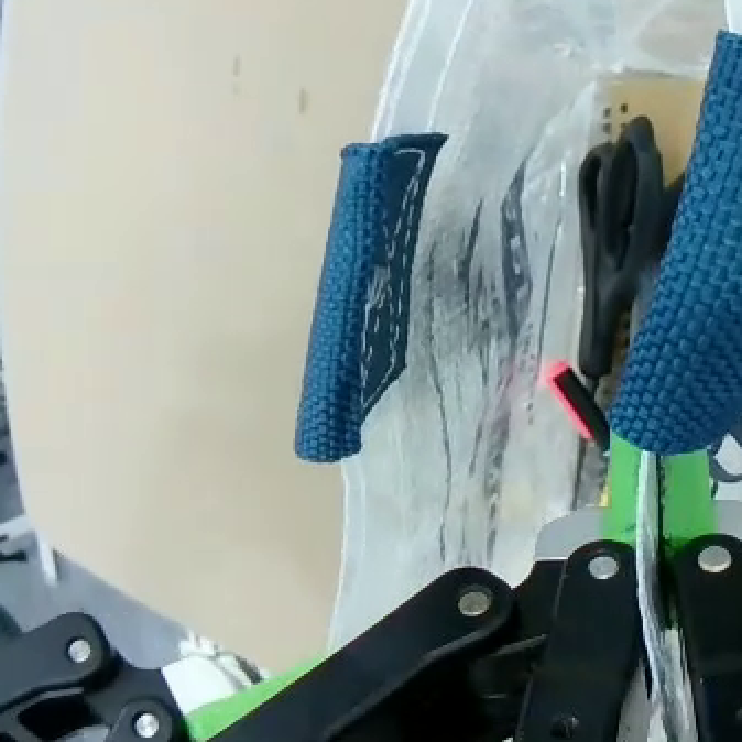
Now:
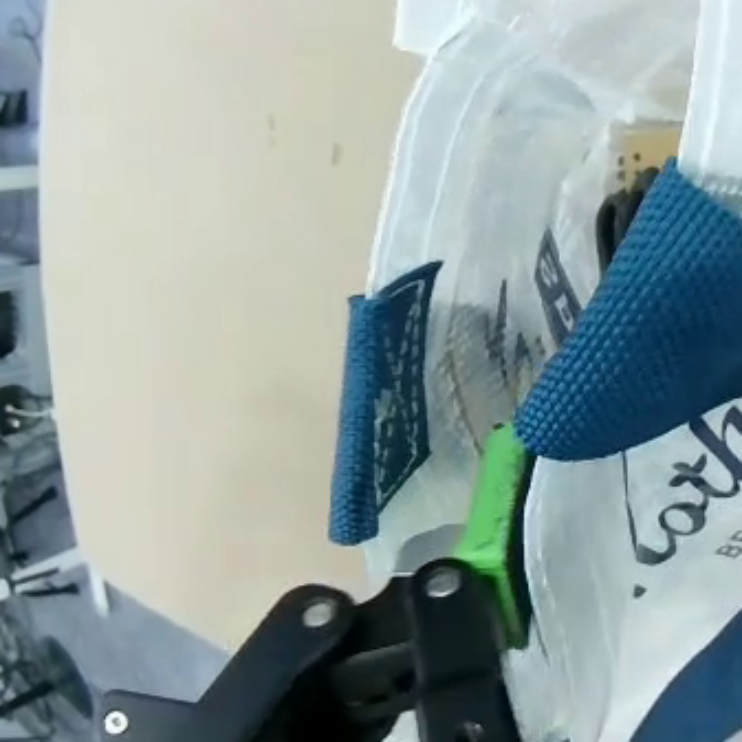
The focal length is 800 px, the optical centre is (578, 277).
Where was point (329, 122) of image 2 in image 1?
[295, 67]
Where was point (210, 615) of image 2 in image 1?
[157, 584]
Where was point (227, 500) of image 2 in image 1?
[177, 464]
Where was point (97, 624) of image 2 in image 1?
[46, 592]
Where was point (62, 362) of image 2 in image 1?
[11, 318]
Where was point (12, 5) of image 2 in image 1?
out of view
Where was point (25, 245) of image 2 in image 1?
out of view
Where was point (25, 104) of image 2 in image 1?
out of view
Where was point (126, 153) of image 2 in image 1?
[83, 99]
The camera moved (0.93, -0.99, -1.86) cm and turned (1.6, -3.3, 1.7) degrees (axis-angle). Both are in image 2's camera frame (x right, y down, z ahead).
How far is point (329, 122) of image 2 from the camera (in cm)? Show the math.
In image 1: (295, 67)
Lens distortion: too large to triangulate
Depth by eye ≈ 46.1 cm
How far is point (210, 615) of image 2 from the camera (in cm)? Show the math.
In image 1: (157, 584)
Lens distortion: too large to triangulate
Depth by eye ≈ 58.1 cm
